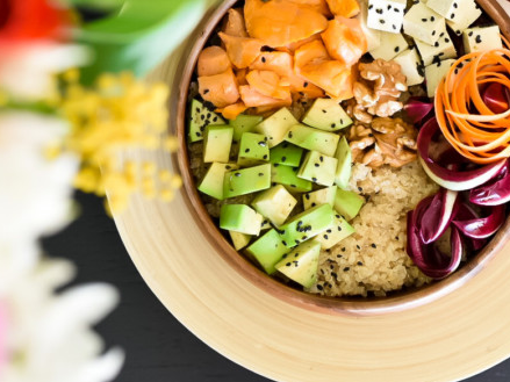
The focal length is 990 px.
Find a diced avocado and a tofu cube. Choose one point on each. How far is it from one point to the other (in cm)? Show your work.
Diced avocado: at (306, 225), depth ~ 49.7 cm
Tofu cube: at (454, 5), depth ~ 50.1 cm
Difference across the image ~ 13.4 cm
Depth difference = 50.1 - 49.7 = 0.4 cm
Straight-line distance = sqrt(difference across the image**2 + depth difference**2) = sqrt(13.4**2 + 0.4**2) = 13.4 cm
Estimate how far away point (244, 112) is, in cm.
51.4
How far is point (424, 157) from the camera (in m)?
0.506
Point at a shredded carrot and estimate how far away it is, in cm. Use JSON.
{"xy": [476, 114], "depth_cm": 49.7}
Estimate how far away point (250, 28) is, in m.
0.499
